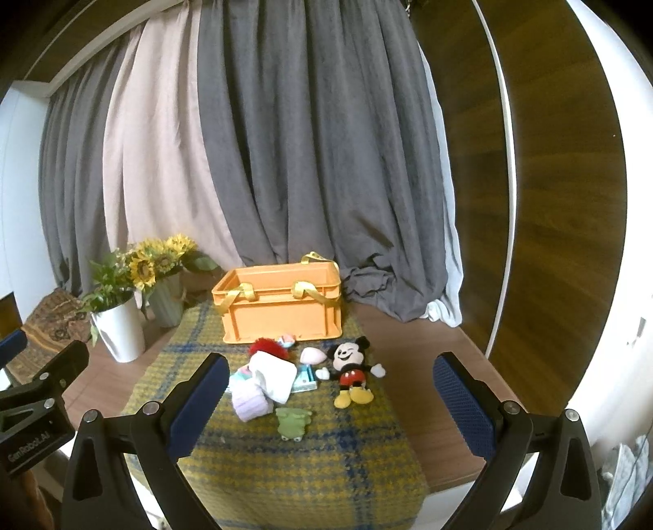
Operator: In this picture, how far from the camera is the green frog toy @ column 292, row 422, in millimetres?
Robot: 323 mm from the camera.
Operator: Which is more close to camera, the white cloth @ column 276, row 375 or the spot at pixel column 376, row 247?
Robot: Should be the white cloth @ column 276, row 375.
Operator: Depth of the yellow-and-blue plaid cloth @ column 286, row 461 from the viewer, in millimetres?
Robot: The depth is 279 mm.
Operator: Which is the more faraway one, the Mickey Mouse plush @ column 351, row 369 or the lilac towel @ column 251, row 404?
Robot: My answer is the Mickey Mouse plush.
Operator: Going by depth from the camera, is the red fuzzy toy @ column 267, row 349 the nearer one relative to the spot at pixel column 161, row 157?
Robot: yes
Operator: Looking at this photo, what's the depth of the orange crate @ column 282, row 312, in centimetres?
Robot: Maybe 55.5 cm.
